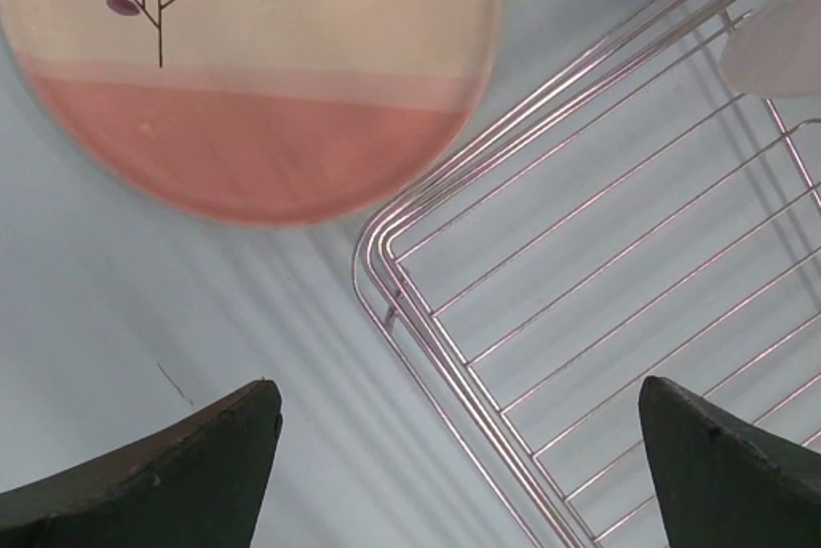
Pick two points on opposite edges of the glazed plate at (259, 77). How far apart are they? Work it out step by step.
True size ≈ 19.9 cm
Opposite edges: (27, 79), (487, 79)
Size in pixels = 487 - 27 = 460 px
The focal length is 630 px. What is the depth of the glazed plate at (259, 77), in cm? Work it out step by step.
Depth = focal length · true size / size in pixels = 630 · 19.9 / 460 = 27.3 cm
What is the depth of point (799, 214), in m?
0.345
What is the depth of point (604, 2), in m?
0.306
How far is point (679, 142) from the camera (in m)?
0.325
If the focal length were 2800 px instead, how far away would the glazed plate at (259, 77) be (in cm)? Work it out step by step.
Depth = focal length · true size / size in pixels = 2800 · 19.9 / 460 = 121.1 cm
